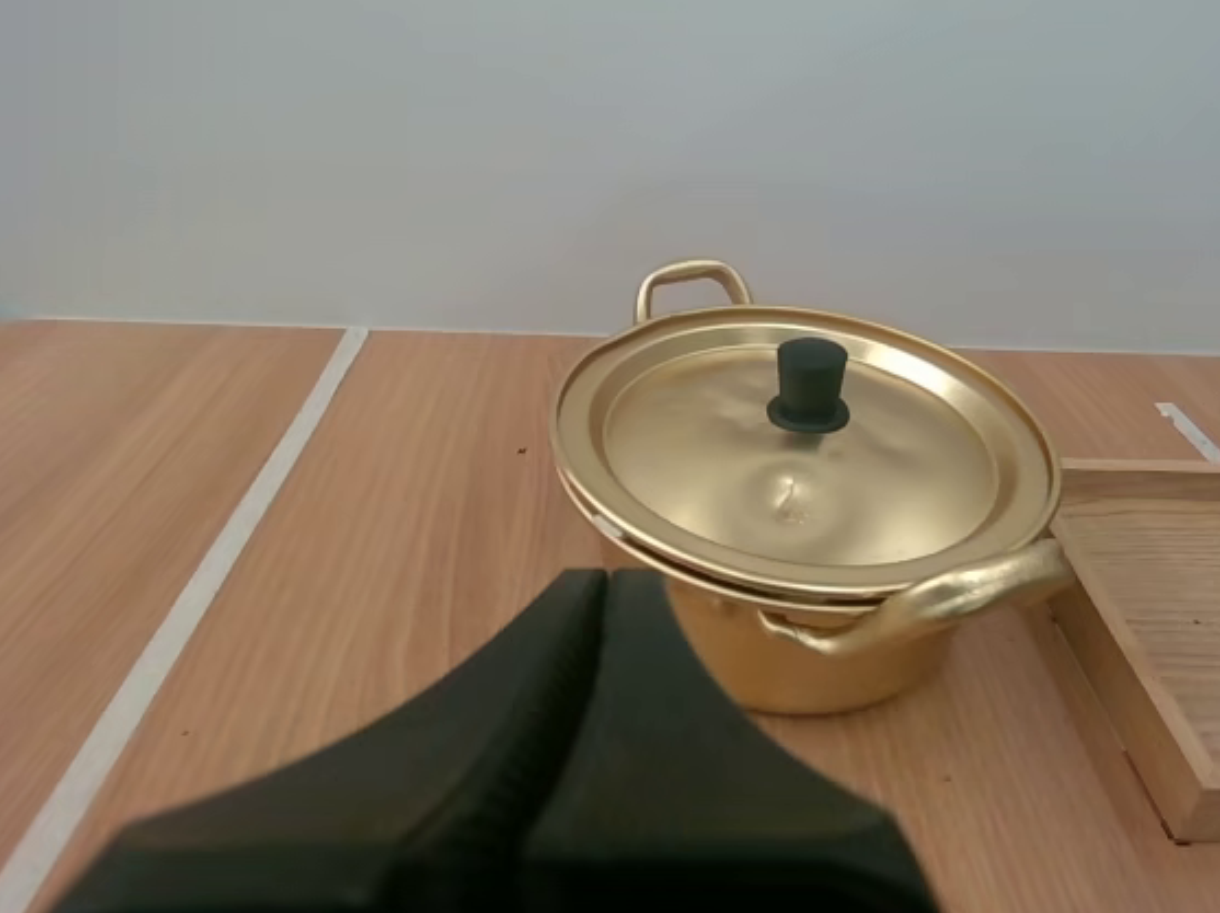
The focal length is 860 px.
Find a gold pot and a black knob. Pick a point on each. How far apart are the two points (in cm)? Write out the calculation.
Gold pot: pixel (842, 493), depth: about 26.2 cm
Black knob: pixel (811, 364), depth: about 27.6 cm
Offset in the image plane: about 4.1 cm
Depth offset = 27.6 - 26.2 = 1.4 cm
Total distance = sqrt(offset in the image plane^2 + depth offset^2) = sqrt(4.1^2 + 1.4^2) = 4.3 cm
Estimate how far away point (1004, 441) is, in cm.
29.5
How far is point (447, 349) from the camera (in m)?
0.475
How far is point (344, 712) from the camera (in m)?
0.267
